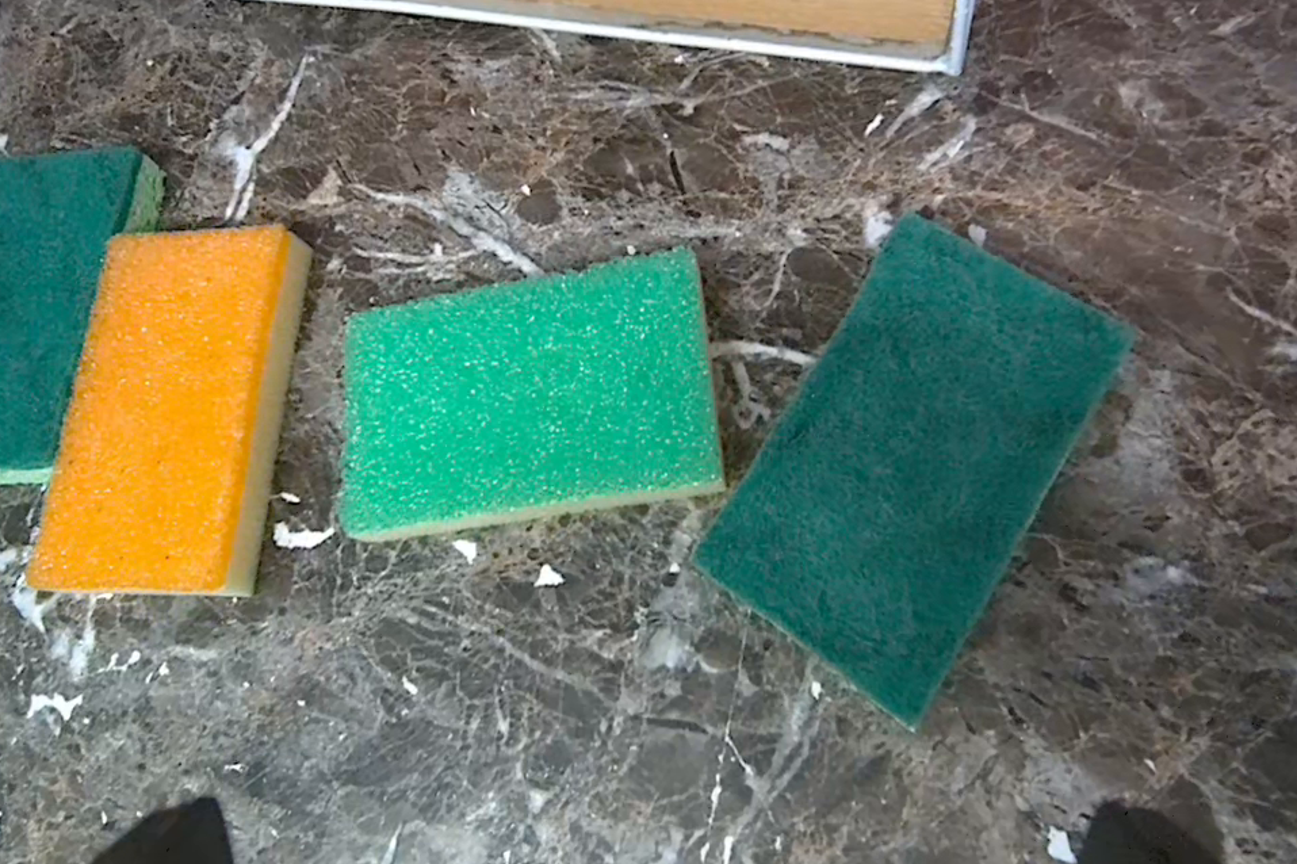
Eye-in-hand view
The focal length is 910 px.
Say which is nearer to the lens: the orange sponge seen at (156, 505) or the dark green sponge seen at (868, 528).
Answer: the dark green sponge
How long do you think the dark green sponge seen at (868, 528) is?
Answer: approx. 0.113 meters
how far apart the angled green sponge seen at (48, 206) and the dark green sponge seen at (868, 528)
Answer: approx. 0.315 meters
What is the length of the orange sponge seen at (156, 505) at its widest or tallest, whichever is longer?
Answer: approx. 0.114 meters
